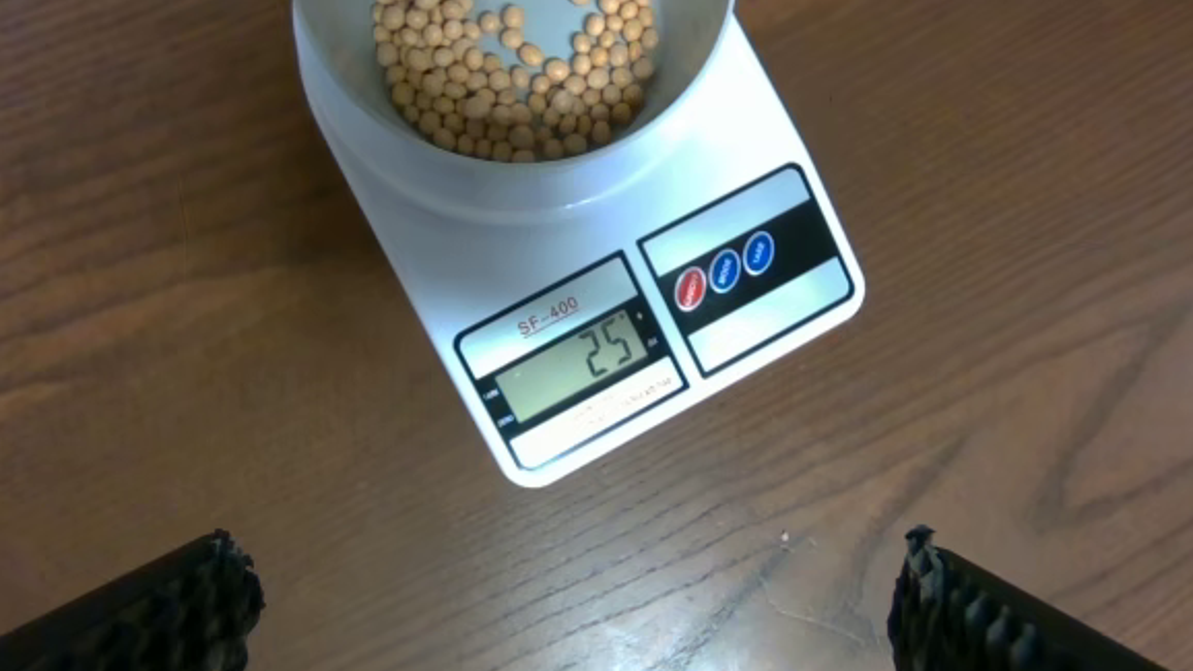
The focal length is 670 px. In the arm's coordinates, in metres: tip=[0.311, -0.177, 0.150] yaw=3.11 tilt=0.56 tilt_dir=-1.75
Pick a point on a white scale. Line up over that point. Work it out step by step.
White scale: at (603, 312)
Where the gripper would land: (537, 480)
Offset right in the image ≈ 0.022 m
Offset up in the image ≈ 0.060 m
Image right, in the arm's axes = (cos(yaw), sin(yaw)) = (cos(3.11), sin(3.11)) = (-1.000, 0.032)
Image up, in the arm's axes = (-sin(yaw), cos(yaw)) = (-0.032, -1.000)
Move = offset right × image right + offset up × image up = 0.022 × (-1.000, 0.032) + 0.060 × (-0.032, -1.000) = (-0.024, -0.059) m
Target = tip + move = (0.311, -0.177) + (-0.024, -0.059) = (0.287, -0.236) m
Distance to move = √((-0.024)² + (-0.059)²) = 0.064 m
Lined up already (within 0.02 m)? 0.064 ≥ 0.02, so no
